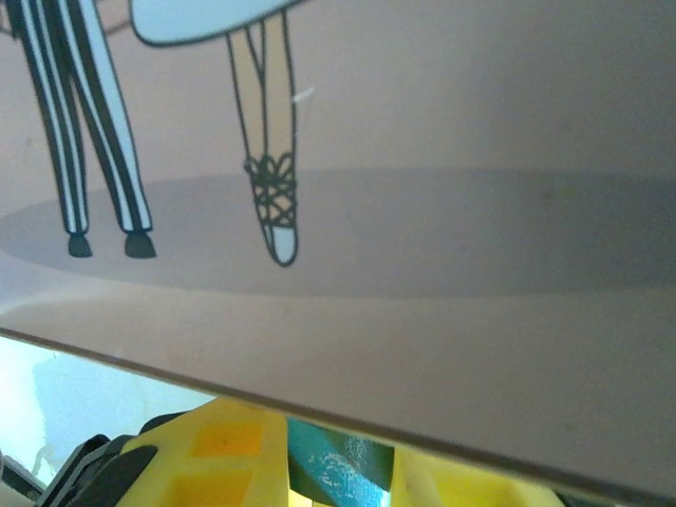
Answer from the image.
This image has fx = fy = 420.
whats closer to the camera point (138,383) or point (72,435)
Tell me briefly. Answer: Point (138,383), I think.
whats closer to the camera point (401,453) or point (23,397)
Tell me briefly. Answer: Point (401,453), I think.
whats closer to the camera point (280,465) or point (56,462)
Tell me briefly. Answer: Point (280,465), I think.
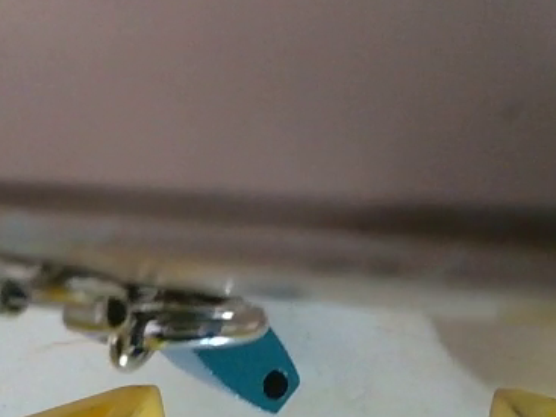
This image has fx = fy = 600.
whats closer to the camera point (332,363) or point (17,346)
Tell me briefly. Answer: Point (332,363), I think.
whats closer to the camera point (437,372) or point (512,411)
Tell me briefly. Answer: Point (512,411), I think.
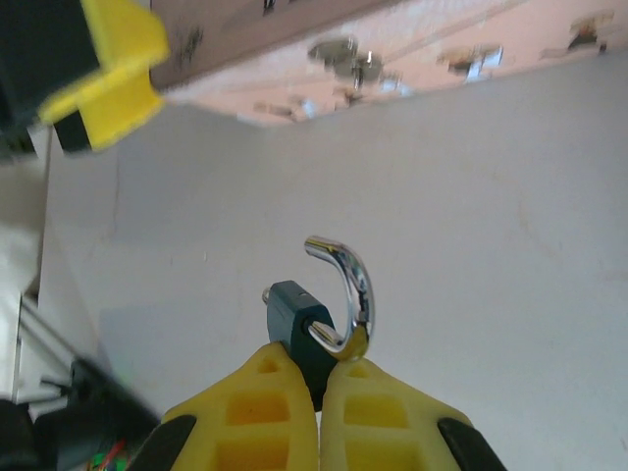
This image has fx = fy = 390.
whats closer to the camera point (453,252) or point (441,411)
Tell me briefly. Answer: Point (441,411), I think.
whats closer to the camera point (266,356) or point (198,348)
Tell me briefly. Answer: Point (266,356), I think.
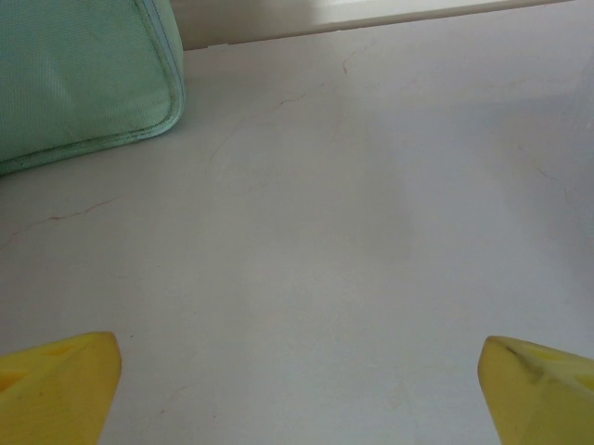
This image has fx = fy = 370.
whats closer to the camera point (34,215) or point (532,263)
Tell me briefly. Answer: Point (532,263), I think.
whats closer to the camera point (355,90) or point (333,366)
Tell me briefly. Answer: Point (333,366), I think.
